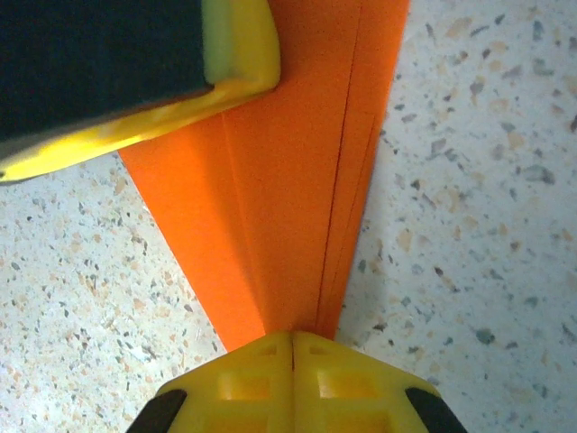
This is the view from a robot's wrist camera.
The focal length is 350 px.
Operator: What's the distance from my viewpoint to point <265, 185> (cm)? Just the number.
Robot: 9
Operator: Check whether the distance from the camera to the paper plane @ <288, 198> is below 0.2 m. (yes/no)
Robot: yes
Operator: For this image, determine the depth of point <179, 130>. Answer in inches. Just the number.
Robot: 4
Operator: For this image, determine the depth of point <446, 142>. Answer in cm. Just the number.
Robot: 8
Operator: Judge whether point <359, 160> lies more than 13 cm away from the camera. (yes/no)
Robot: no
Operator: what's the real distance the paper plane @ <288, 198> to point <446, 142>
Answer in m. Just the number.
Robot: 0.04
